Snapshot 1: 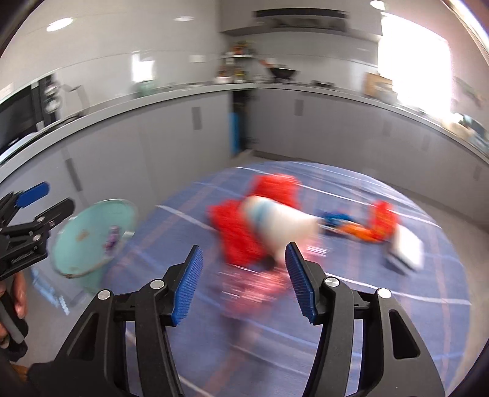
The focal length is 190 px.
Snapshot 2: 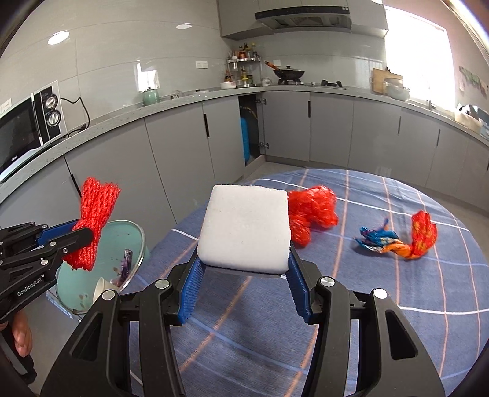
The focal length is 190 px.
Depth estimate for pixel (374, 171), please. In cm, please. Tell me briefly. I'd say 138.9 cm.
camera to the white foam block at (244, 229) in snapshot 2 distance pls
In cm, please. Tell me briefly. Depth: 11.1 cm.
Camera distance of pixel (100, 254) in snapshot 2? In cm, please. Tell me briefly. Its depth is about 33.4 cm.
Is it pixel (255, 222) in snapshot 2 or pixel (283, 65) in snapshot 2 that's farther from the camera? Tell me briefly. pixel (283, 65) in snapshot 2
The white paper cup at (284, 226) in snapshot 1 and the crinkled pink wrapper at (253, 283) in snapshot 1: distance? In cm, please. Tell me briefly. About 7.3 cm apart.
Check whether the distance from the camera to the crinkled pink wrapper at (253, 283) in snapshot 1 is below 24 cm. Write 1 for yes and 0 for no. 1
